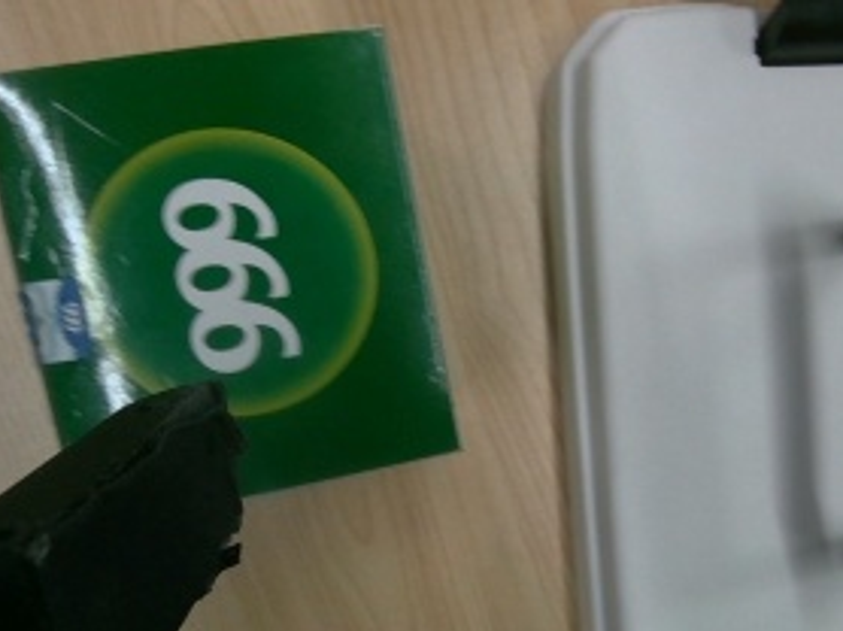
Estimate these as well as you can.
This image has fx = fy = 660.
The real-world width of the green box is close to 7.3 cm.
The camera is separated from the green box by 12.2 cm.
